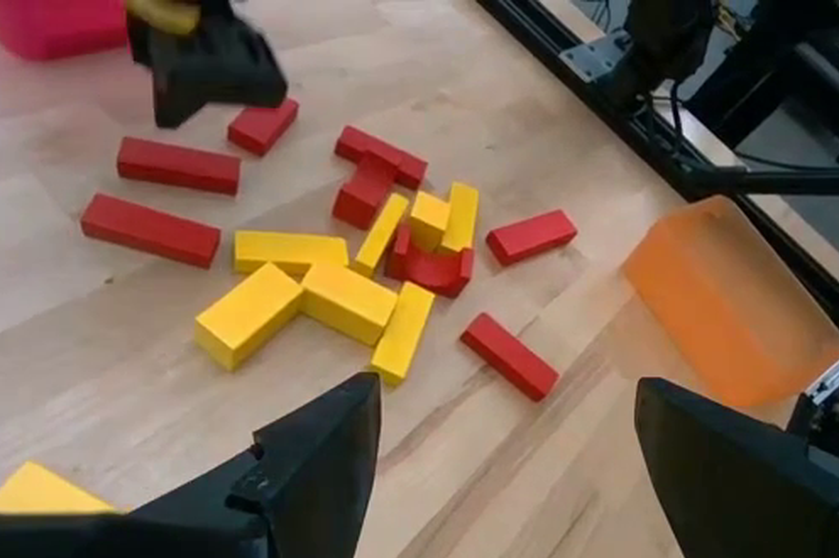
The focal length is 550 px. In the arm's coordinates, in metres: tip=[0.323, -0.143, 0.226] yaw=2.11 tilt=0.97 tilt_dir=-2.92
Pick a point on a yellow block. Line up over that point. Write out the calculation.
Yellow block: pixel (242, 320)
Spot straight below the gripper: (289, 555)
Error right in the image ≈ -0.051 m
Error up in the image ≈ 0.121 m
Image right, in the arm's axes = (cos(yaw), sin(yaw)) = (cos(2.11), sin(2.11)) = (-0.513, 0.858)
Image up, in the arm's axes = (-sin(yaw), cos(yaw)) = (-0.858, -0.513)
Move = error right × image right + error up × image up = -0.051 × (-0.513, 0.858) + 0.121 × (-0.858, -0.513) = (-0.078, -0.106) m
Goal = tip + move = (0.323, -0.143) + (-0.078, -0.106) = (0.245, -0.249) m
Length of the move = √((-0.078)² + (-0.106)²) = 0.132 m
Lined up before the move (within 0.02 m)? 0.132 ≥ 0.02, so no
